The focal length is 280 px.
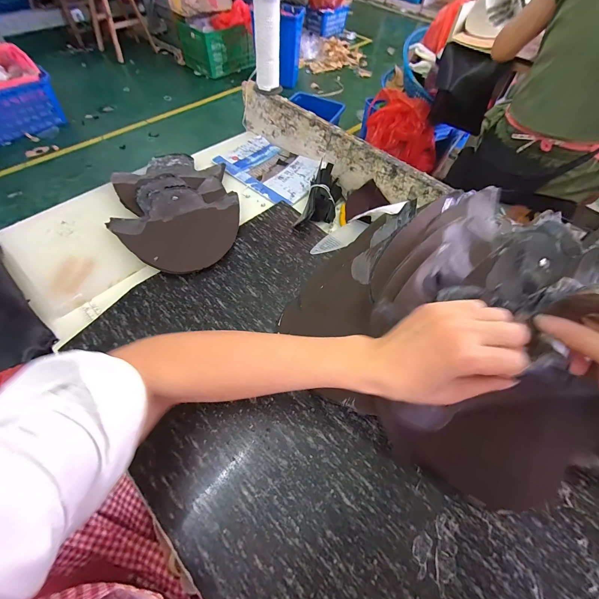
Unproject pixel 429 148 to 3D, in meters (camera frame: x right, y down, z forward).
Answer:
(0.694, -0.807, 1.491)

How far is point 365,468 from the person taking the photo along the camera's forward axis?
0.291m

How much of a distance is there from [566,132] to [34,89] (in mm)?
2283

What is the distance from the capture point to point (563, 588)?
248 mm

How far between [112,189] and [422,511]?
2.046ft

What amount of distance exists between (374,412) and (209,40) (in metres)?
2.675

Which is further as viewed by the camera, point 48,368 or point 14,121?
point 14,121

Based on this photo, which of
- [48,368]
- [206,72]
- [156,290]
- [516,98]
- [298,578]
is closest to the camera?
[48,368]

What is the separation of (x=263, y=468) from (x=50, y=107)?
228.9cm

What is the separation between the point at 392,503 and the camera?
0.276m

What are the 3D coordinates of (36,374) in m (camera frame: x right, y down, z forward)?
(-0.182, 0.052, 0.193)

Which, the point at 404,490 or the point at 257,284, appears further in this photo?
the point at 257,284

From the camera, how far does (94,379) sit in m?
0.196

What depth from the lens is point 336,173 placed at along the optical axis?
0.546 metres

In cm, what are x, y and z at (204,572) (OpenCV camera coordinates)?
(-8.3, 23.6, 24.0)

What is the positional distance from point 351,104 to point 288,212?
2142mm

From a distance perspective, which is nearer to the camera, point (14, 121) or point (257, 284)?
point (257, 284)

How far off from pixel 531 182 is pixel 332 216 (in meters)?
0.792

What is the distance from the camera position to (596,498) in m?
0.287

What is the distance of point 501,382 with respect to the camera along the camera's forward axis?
220 mm

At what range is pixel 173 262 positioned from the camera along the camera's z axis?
0.421 m

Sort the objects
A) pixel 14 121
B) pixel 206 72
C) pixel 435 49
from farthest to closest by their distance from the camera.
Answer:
pixel 206 72, pixel 14 121, pixel 435 49

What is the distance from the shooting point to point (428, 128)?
53.52 inches
